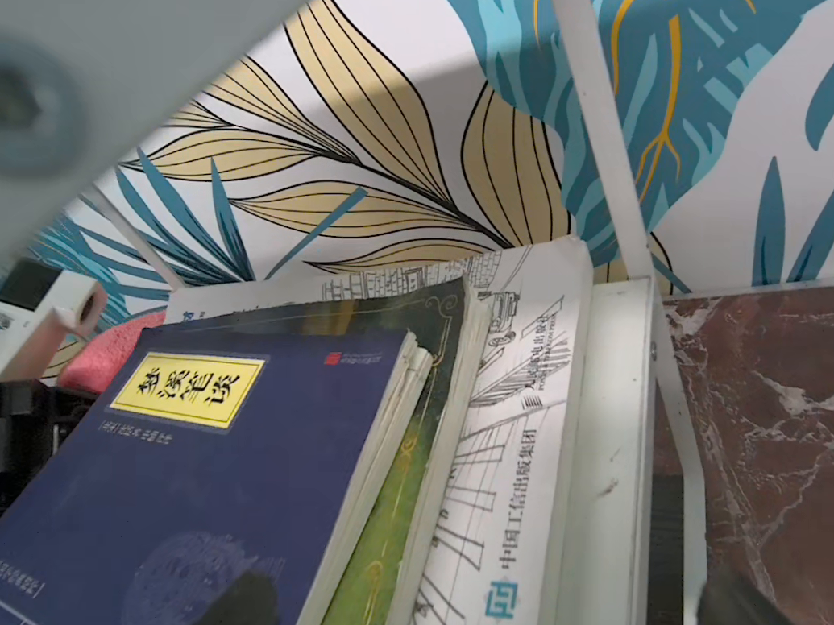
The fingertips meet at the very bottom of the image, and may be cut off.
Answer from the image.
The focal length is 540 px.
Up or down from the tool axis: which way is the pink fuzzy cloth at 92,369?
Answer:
Go down.
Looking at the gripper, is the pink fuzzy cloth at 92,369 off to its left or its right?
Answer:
Left, I think.
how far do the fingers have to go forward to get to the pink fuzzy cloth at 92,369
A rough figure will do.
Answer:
That'd be 0.21 meters.
